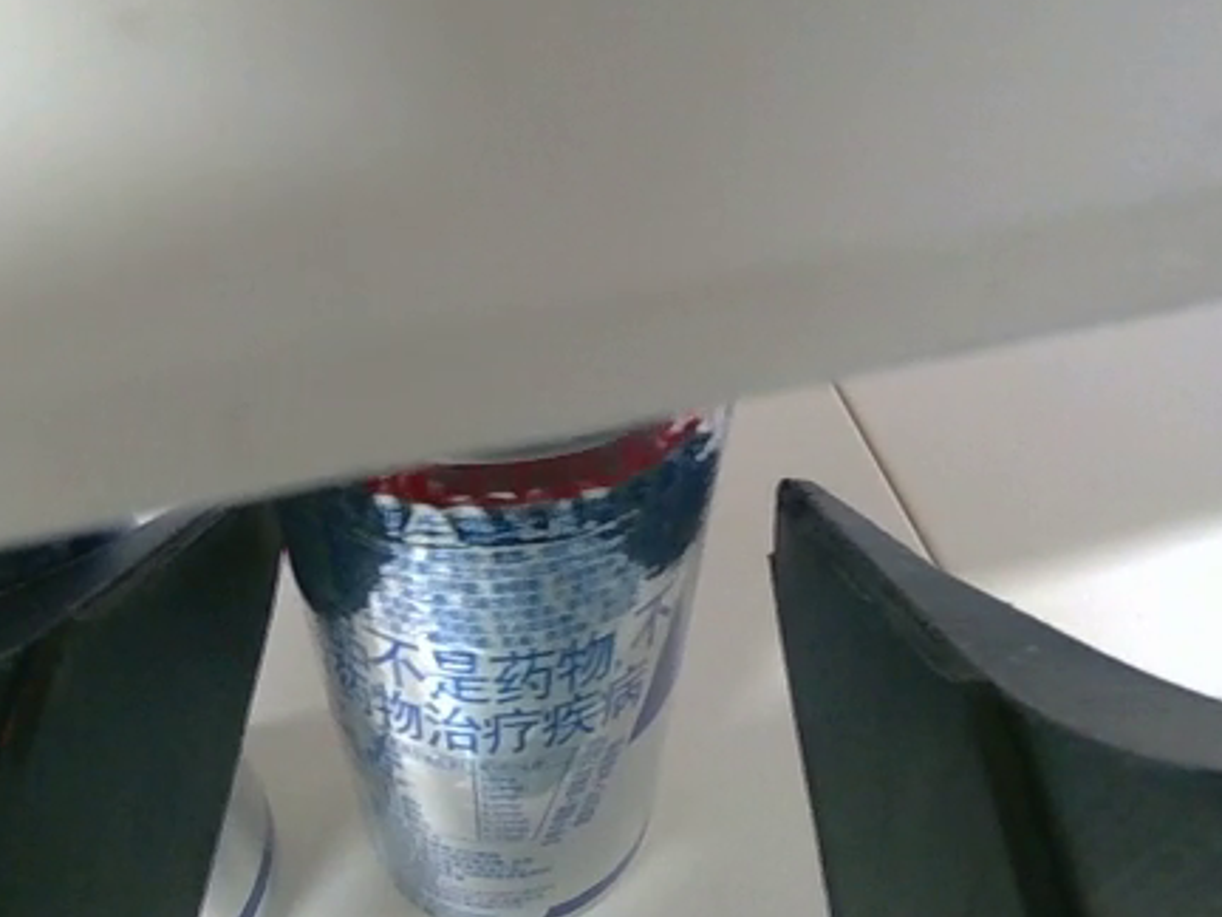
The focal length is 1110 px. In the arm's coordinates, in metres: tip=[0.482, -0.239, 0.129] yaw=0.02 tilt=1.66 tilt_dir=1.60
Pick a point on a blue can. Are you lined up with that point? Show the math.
Blue can: pixel (499, 601)
Where the gripper would land if lowered straight down: (516, 774)
Error right in the image: about -0.002 m
Error up in the image: about -0.031 m (as if seen from straight overhead; perspective puts the point's pixel above the landing spot)
Image right, in the arm's axes = (cos(yaw), sin(yaw)) = (cos(0.02), sin(0.02)) = (1.000, 0.020)
Image up, in the arm's axes = (-sin(yaw), cos(yaw)) = (-0.020, 1.000)
Move = error right * image right + error up * image up = -0.002 * (1.000, 0.020) + (-0.031) * (-0.020, 1.000) = (-0.001, -0.031) m
Target = tip + move = (0.482, -0.239) + (-0.001, -0.031) = (0.481, -0.270) m
Distance to move = sqrt((-0.001)^2 + (-0.031)^2) = 0.031 m
Lined up (within 0.02 m)? 0.031 >= 0.02, so no
